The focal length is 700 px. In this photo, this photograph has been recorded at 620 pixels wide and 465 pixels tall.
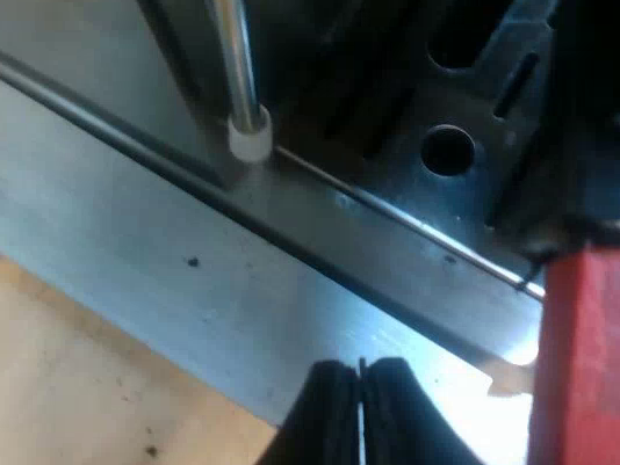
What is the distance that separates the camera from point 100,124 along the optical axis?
9.92 inches

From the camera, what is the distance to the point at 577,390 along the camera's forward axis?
8.9 cm

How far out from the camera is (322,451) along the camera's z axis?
0.086 metres

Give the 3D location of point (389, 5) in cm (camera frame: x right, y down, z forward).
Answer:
(2.9, -8.3, 26.1)

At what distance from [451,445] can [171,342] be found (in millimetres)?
158

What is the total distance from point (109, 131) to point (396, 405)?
0.185m

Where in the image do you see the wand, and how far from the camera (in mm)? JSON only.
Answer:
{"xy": [236, 60], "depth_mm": 171}

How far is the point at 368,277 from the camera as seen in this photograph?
9.30 inches

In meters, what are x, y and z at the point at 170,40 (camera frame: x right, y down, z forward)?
(-0.033, -0.046, 0.170)

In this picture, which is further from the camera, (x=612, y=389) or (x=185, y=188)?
(x=185, y=188)

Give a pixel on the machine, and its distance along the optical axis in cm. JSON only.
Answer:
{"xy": [300, 245], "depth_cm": 24.0}

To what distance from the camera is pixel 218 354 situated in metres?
0.230

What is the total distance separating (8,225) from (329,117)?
11.5 cm

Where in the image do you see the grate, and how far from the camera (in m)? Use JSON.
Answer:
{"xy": [462, 95], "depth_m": 0.250}

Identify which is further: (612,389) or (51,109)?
(51,109)

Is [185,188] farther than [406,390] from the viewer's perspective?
Yes

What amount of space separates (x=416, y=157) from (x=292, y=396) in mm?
92

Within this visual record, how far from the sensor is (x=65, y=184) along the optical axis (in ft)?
0.809

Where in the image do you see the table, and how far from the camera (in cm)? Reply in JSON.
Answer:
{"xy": [56, 397], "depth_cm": 27.4}

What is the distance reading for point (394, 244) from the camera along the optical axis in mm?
238

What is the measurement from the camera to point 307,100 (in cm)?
25.0
